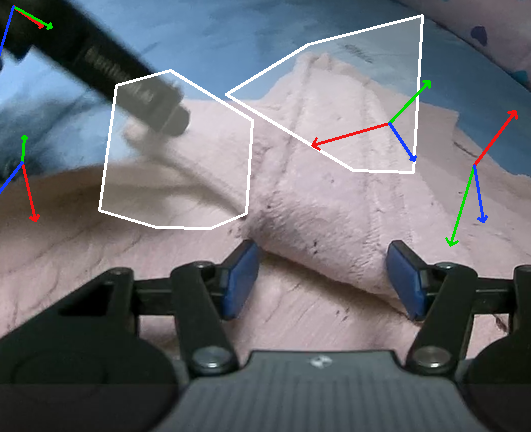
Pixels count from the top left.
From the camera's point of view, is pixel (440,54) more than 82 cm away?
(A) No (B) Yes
(A) No

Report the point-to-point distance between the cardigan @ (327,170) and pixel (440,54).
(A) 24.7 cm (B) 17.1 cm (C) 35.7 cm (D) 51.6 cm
(D) 51.6 cm

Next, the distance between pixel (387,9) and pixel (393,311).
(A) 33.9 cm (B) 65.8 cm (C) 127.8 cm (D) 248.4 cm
(B) 65.8 cm

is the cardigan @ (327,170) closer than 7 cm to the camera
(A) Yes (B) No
(B) No

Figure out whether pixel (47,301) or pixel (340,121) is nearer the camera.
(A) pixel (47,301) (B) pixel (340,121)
(A) pixel (47,301)

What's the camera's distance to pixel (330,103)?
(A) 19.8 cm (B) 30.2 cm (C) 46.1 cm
(A) 19.8 cm

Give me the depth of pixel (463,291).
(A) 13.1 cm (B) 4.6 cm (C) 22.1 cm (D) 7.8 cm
(D) 7.8 cm

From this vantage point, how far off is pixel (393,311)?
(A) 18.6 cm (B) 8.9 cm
(A) 18.6 cm

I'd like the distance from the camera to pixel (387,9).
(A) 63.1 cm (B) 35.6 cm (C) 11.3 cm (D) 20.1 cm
(A) 63.1 cm

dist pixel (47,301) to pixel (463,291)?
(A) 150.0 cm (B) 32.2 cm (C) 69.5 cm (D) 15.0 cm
(D) 15.0 cm

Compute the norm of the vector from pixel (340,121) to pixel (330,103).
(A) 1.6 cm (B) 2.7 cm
(A) 1.6 cm

